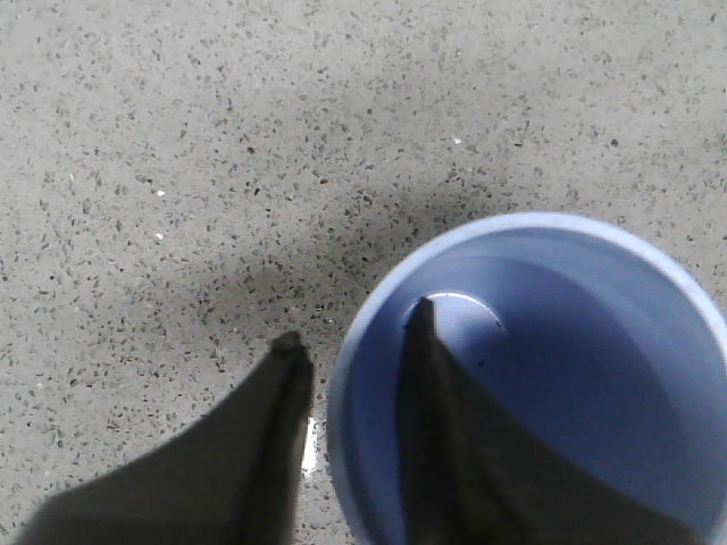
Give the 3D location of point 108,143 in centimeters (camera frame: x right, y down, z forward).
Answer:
(-9.8, -4.0, 21.5)

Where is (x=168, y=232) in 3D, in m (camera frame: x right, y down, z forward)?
(-0.074, -0.006, 0.212)

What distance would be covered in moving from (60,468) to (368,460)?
0.449ft

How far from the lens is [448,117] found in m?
0.217

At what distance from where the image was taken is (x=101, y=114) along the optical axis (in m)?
0.216

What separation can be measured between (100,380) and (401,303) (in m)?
0.122

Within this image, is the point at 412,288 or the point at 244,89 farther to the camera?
the point at 244,89

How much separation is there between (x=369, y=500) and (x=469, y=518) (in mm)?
48

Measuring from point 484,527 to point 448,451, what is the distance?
0.65 inches

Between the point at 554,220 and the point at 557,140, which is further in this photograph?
the point at 557,140

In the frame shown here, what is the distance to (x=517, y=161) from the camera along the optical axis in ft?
0.705

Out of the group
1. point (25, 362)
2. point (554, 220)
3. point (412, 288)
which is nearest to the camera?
point (554, 220)

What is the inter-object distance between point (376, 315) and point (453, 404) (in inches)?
1.19

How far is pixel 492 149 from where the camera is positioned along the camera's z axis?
21.5 centimetres

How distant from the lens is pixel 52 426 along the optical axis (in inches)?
8.02

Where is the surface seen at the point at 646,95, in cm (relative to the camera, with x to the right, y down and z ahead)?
(10.9, -5.9, 21.8)

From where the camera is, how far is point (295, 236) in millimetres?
212

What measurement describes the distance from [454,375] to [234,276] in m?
0.127

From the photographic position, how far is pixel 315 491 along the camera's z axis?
0.661 feet

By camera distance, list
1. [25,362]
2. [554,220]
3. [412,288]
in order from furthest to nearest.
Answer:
[25,362], [412,288], [554,220]

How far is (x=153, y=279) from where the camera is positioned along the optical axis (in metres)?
0.210

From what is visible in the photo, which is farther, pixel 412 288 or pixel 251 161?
pixel 251 161

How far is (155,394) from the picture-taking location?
205 mm
